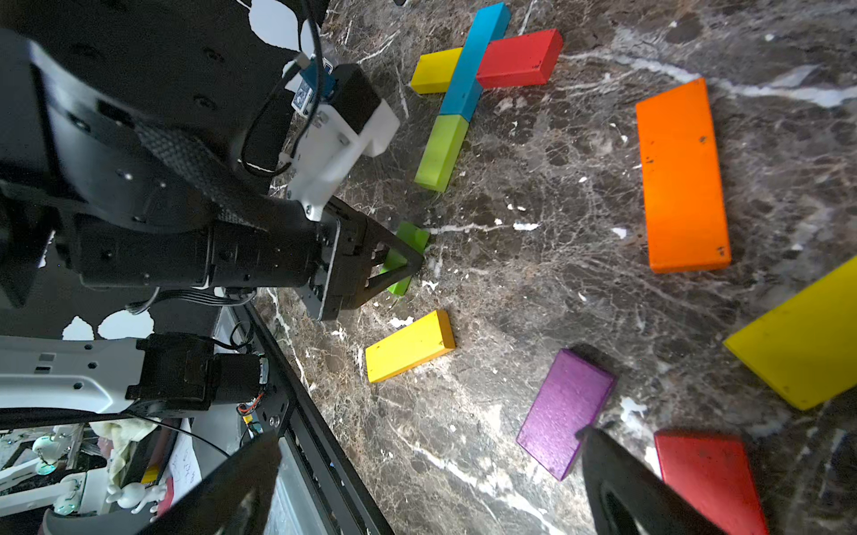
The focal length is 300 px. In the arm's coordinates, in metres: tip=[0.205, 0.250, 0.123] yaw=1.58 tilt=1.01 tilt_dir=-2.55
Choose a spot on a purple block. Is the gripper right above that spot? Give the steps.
Purple block: pixel (566, 411)
Where the gripper would land: (545, 419)
Gap right in the picture ≈ 0.012 m
Gap up in the picture ≈ 0.004 m
Picture right, in the arm's axes = (cos(yaw), sin(yaw)) = (cos(1.58), sin(1.58)) = (-0.009, 1.000)
Picture up, in the arm's axes = (-sin(yaw), cos(yaw)) = (-1.000, -0.009)
Move = gap right × picture right + gap up × picture up = 0.012 × (-0.009, 1.000) + 0.004 × (-1.000, -0.009) = (-0.004, 0.012) m
New position = tip + move = (0.205, 0.250) + (-0.004, 0.012) = (0.201, 0.262) m
Distance to move = √((-0.004)² + 0.012²) = 0.013 m
Lined up (within 0.02 m)? 0.013 < 0.02, so yes
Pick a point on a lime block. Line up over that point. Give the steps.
Lime block: pixel (440, 153)
Where the gripper would land: (545, 419)
Gap right in the picture ≈ -0.066 m
Gap up in the picture ≈ 0.196 m
Picture right, in the arm's axes = (cos(yaw), sin(yaw)) = (cos(1.58), sin(1.58)) = (-0.009, 1.000)
Picture up, in the arm's axes = (-sin(yaw), cos(yaw)) = (-1.000, -0.009)
Move = gap right × picture right + gap up × picture up = -0.066 × (-0.009, 1.000) + 0.196 × (-1.000, -0.009) = (-0.195, -0.068) m
New position = tip + move = (0.205, 0.250) + (-0.195, -0.068) = (0.010, 0.182) m
Distance to move = √((-0.195)² + (-0.068)²) = 0.207 m
Lined up already (within 0.02 m)? 0.207 ≥ 0.02, so no
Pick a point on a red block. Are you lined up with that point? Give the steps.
Red block: pixel (519, 58)
Where the gripper would land: (545, 419)
Gap right in the picture ≈ 0.012 m (measured parallel to the ground, though from here the point appears left of the landing spot)
Gap up in the picture ≈ 0.234 m
Picture right, in the arm's axes = (cos(yaw), sin(yaw)) = (cos(1.58), sin(1.58)) = (-0.009, 1.000)
Picture up, in the arm's axes = (-sin(yaw), cos(yaw)) = (-1.000, -0.009)
Move = gap right × picture right + gap up × picture up = 0.012 × (-0.009, 1.000) + 0.234 × (-1.000, -0.009) = (-0.234, 0.010) m
New position = tip + move = (0.205, 0.250) + (-0.234, 0.010) = (-0.029, 0.260) m
Distance to move = √((-0.234)² + 0.010²) = 0.234 m
Lined up (within 0.02 m)? 0.234 ≥ 0.02, so no
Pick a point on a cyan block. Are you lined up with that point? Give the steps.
Cyan block: pixel (473, 59)
Where the gripper would land: (545, 419)
Gap right in the picture ≈ -0.027 m
Gap up in the picture ≈ 0.264 m
Picture right, in the arm's axes = (cos(yaw), sin(yaw)) = (cos(1.58), sin(1.58)) = (-0.009, 1.000)
Picture up, in the arm's axes = (-sin(yaw), cos(yaw)) = (-1.000, -0.009)
Move = gap right × picture right + gap up × picture up = -0.027 × (-0.009, 1.000) + 0.264 × (-1.000, -0.009) = (-0.264, -0.029) m
New position = tip + move = (0.205, 0.250) + (-0.264, -0.029) = (-0.059, 0.221) m
Distance to move = √((-0.264)² + (-0.029)²) = 0.266 m
Lined up (within 0.02 m)? 0.266 ≥ 0.02, so no
